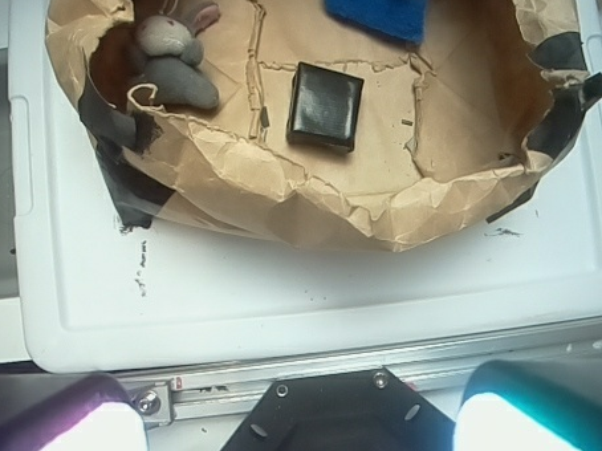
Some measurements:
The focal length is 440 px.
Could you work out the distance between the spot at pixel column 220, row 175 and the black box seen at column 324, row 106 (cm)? 12.0 cm.
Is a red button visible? No.
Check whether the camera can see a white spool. No.
